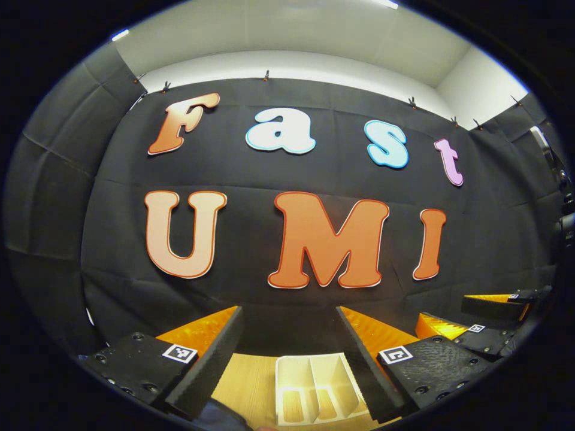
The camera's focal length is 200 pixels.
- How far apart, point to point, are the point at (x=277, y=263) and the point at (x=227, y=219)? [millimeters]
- about 205 mm
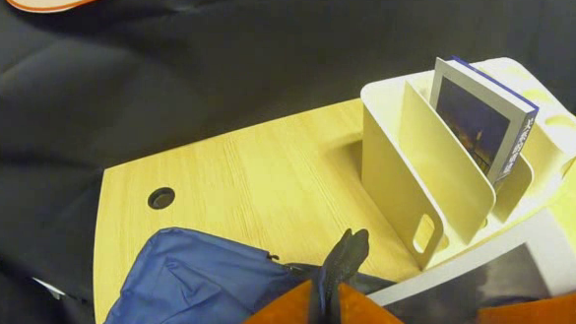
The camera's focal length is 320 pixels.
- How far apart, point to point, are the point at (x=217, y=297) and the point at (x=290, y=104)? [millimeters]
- about 448 mm
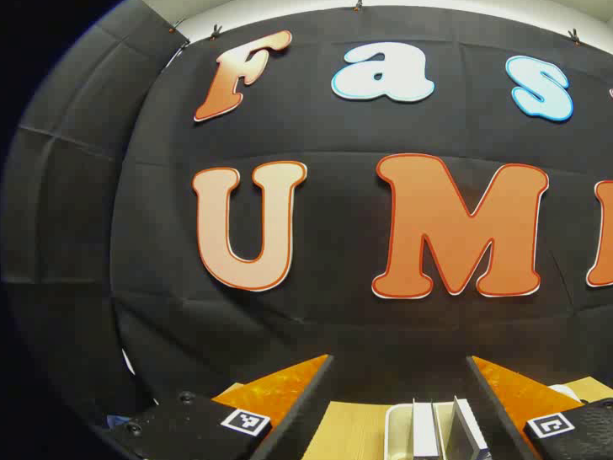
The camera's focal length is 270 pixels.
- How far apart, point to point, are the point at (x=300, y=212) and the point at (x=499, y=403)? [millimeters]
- about 498 mm
